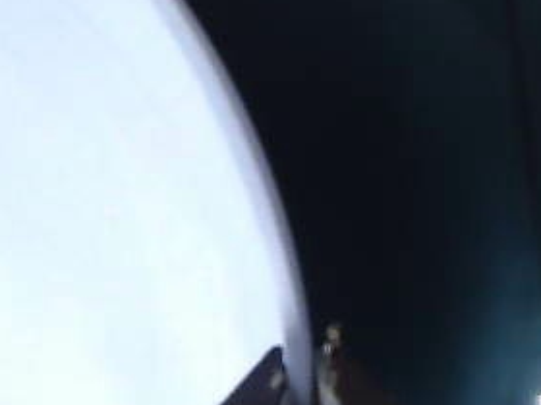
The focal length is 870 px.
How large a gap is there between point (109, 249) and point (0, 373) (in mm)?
44

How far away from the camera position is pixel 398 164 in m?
0.170

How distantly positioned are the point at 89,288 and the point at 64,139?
2.9 centimetres

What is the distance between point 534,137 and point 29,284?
0.331 feet

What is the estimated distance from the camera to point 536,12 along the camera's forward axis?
0.499 feet

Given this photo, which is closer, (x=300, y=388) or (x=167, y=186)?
(x=300, y=388)

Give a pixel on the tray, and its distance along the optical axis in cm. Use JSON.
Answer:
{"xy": [445, 186], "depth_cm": 16.5}

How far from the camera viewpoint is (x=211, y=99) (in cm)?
11.8

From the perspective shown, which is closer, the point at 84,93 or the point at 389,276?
the point at 84,93

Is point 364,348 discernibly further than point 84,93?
Yes

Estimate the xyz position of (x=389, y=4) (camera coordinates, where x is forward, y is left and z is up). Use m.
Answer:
(0.167, -0.023, 0.038)

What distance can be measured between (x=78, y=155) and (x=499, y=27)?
8.0 cm

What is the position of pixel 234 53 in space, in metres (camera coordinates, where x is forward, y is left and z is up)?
(0.186, 0.008, 0.032)

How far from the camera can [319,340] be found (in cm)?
18.3

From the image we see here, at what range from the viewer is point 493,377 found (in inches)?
6.50

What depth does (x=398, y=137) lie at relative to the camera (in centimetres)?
16.9

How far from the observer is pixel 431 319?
0.558 ft

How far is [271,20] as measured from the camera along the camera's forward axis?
181 millimetres
